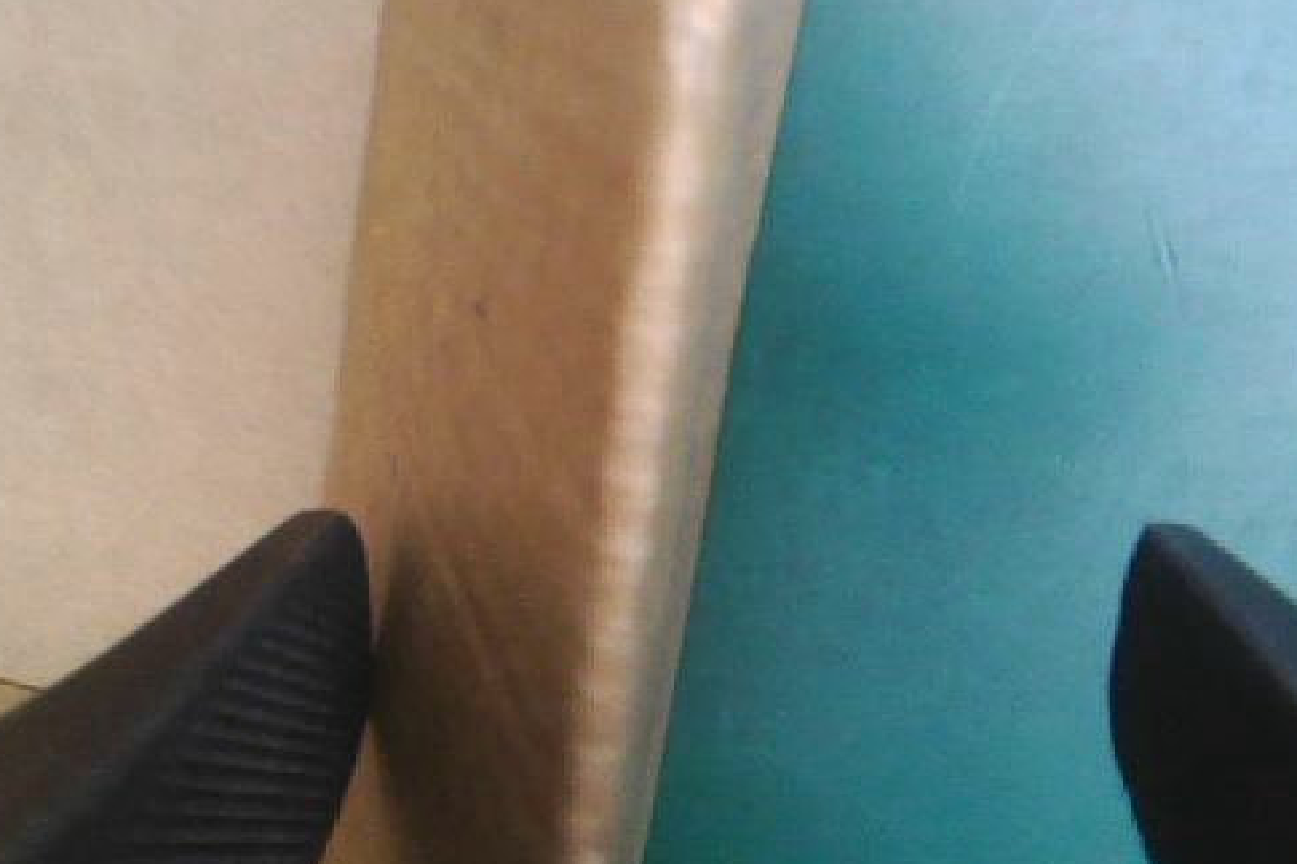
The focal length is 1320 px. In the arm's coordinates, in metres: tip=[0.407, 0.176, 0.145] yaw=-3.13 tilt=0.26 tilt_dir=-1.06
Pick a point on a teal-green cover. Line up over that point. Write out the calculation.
Teal-green cover: at (1180, 180)
Where the gripper would land: (793, 440)
Offset right in the picture ~ 0.049 m
Offset up in the picture ~ 0.036 m
Picture right, in the arm's axes = (cos(yaw), sin(yaw)) = (cos(-3.13), sin(-3.13)) = (-1.000, -0.012)
Picture up, in the arm's axes = (-sin(yaw), cos(yaw)) = (0.012, -1.000)
Move = offset right * picture right + offset up * picture up = 0.049 * (-1.000, -0.012) + 0.036 * (0.012, -1.000) = (-0.049, -0.037) m
Goal = tip + move = (0.407, 0.176) + (-0.049, -0.037) = (0.358, 0.139) m
Distance to move = sqrt((-0.049)**2 + (-0.037)**2) = 0.061 m
Lined up already (within 0.02 m)? 0.061 >= 0.02, so no
